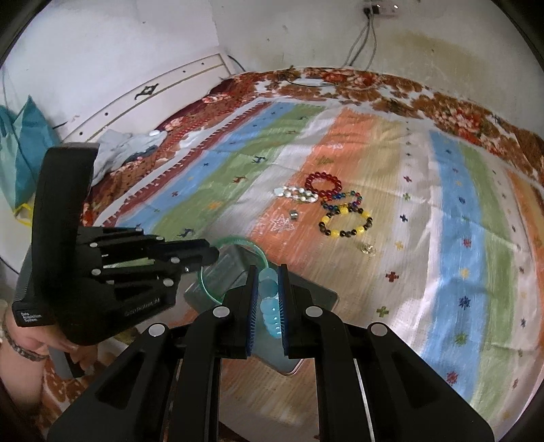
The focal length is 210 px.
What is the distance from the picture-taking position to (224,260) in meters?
0.243

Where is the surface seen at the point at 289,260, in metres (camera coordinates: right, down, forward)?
(0.027, 0.055, 0.301)

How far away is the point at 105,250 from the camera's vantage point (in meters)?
0.127

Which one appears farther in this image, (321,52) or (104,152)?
(321,52)

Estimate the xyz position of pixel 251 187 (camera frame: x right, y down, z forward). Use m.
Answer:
(-0.040, -0.070, 0.416)

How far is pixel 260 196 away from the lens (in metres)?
0.397

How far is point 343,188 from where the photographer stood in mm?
380

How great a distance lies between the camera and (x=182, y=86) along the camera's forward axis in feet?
2.856

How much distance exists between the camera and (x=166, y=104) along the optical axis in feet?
2.726

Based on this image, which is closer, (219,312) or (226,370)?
(219,312)

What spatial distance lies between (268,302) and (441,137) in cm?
72.7

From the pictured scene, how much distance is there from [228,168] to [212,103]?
0.600 metres

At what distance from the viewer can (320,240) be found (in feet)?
1.029

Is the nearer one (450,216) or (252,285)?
(252,285)

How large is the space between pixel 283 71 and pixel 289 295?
120.8 centimetres

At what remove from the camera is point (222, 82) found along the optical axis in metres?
0.996

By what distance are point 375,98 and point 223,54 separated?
0.987 metres

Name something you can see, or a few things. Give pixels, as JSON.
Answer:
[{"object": "bangle", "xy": [245, 243]}, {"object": "pale blue bead bracelet", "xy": [268, 299]}, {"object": "tray", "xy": [316, 292]}]
